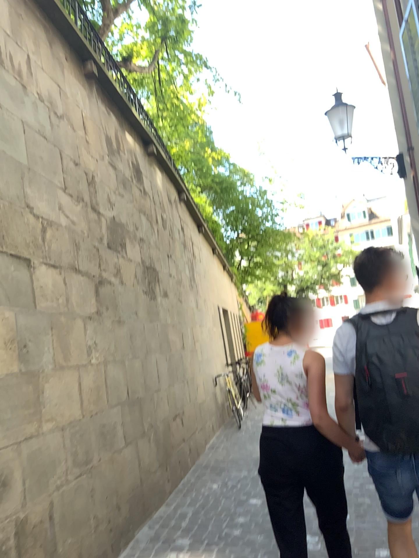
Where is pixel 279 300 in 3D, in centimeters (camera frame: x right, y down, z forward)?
(35, 12, 237)

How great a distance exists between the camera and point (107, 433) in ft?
11.5

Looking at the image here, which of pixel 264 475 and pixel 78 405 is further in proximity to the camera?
pixel 78 405

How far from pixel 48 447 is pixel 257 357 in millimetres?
1349

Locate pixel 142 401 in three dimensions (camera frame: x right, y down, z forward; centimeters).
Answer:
(-64, 115, 436)

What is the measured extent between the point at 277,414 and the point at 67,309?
1673mm

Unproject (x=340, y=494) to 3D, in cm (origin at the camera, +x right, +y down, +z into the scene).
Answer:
(62, 104, 225)

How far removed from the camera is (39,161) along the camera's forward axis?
125 inches

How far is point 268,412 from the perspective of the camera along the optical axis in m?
2.29

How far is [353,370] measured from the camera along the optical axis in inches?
77.4

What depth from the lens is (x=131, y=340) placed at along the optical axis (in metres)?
4.32

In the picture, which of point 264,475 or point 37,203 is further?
point 37,203

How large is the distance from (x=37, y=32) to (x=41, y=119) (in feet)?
2.69

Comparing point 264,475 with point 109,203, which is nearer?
point 264,475

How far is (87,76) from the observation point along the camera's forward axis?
4.64m

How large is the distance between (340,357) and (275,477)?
0.66 m

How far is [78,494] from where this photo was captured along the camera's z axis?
294 centimetres

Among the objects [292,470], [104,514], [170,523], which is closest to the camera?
[292,470]

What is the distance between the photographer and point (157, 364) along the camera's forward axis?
195 inches

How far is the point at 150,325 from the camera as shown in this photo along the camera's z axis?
16.3 ft

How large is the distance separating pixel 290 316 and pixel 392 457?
2.55ft

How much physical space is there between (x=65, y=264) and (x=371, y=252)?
212cm

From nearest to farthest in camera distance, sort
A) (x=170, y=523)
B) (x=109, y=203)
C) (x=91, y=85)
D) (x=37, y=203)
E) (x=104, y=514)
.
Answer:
(x=37, y=203) < (x=104, y=514) < (x=170, y=523) < (x=109, y=203) < (x=91, y=85)
